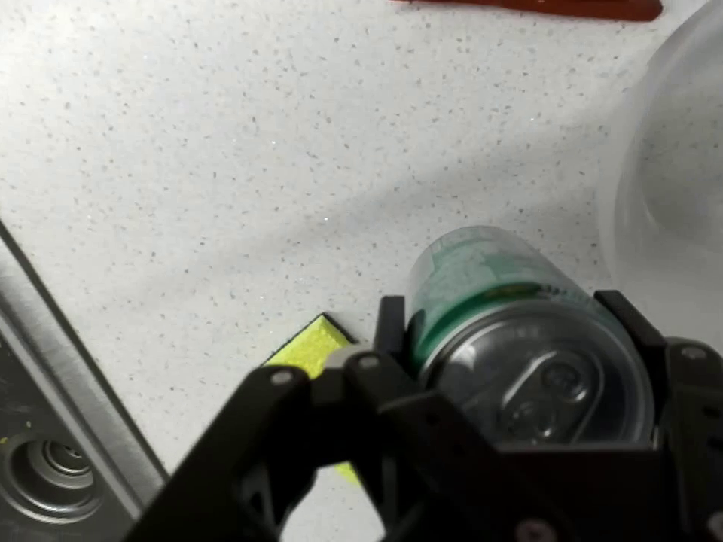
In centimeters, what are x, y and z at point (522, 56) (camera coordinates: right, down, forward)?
(8.6, -11.4, 28.9)

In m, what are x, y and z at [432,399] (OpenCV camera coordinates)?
(0.013, 0.024, 0.102)

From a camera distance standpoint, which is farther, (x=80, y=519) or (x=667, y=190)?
(x=80, y=519)

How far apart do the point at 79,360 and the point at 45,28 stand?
19.5cm

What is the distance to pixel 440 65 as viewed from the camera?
0.294 meters

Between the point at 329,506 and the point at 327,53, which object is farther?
the point at 329,506

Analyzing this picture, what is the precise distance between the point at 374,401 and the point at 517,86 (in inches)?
9.40

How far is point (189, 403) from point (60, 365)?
0.082m

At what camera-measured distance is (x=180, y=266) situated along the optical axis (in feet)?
1.148

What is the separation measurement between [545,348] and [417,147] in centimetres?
20.6

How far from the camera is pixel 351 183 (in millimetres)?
322

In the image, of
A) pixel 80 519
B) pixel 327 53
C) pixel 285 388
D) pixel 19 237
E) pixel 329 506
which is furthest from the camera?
pixel 80 519

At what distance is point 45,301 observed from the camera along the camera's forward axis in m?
0.354

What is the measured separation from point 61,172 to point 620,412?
1.067ft

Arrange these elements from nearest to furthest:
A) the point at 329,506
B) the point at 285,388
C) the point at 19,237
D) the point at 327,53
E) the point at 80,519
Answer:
the point at 285,388, the point at 327,53, the point at 19,237, the point at 329,506, the point at 80,519

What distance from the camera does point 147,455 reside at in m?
0.380

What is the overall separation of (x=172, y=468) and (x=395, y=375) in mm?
339

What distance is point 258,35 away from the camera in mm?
297

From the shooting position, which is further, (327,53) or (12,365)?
(12,365)

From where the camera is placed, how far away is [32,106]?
32.0cm

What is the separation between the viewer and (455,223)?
0.326m

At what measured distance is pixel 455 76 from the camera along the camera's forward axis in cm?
29.6

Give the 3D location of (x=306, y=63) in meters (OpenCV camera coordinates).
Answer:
(-0.029, -0.112, 0.300)
